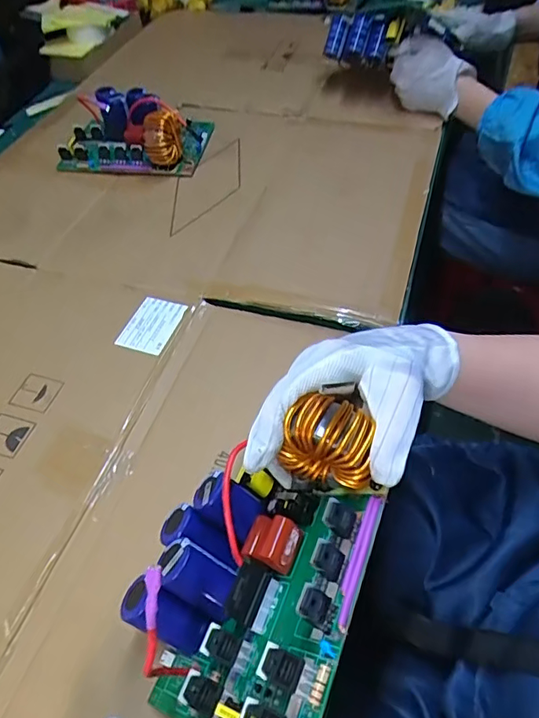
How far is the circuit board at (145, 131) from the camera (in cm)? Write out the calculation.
Endpoints: (74, 128), (212, 134)
True span ~ 19.2 cm
Span in pixels = sqrt((212 - 74)**2 + (134 - 128)**2) = 138 px
Focal length ~ 500 px
Distance = focal length * true span / span in pixels = 500 * 19.2 / 138 = 69.6 cm
